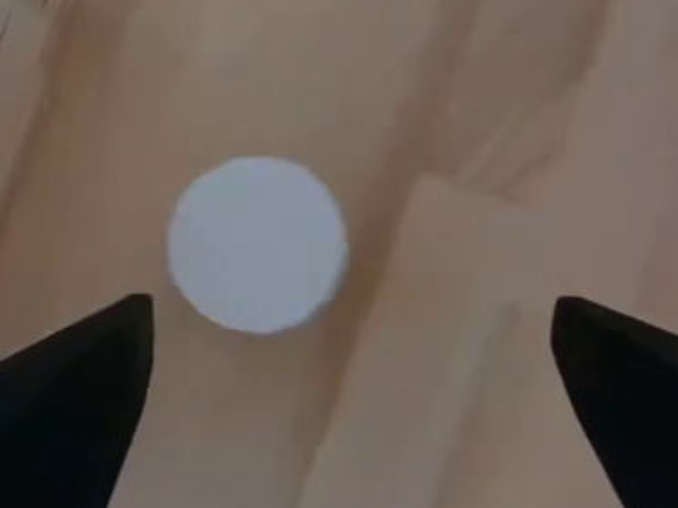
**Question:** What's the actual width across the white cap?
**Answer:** 4.5 centimeters

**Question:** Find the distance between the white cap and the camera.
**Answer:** 14.8 centimeters

